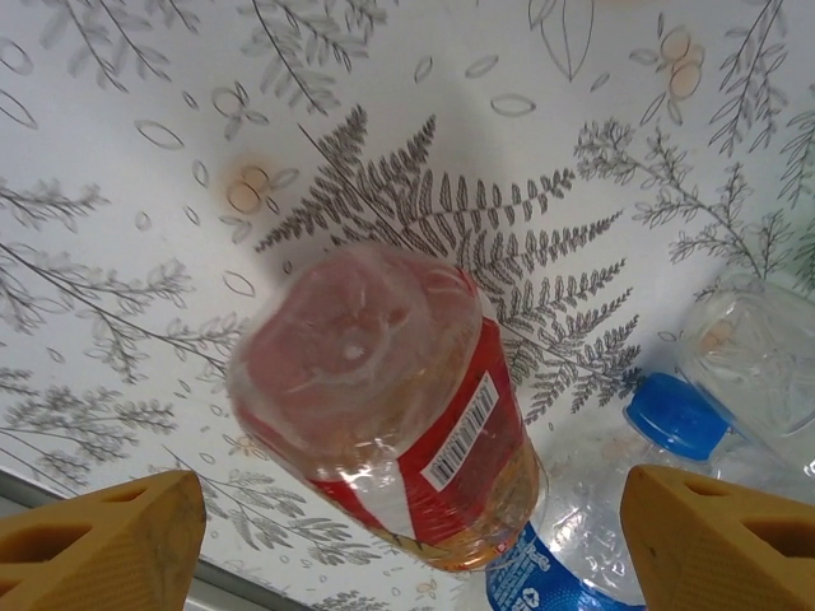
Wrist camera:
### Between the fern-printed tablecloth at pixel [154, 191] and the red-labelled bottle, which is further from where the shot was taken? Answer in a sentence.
That's the fern-printed tablecloth.

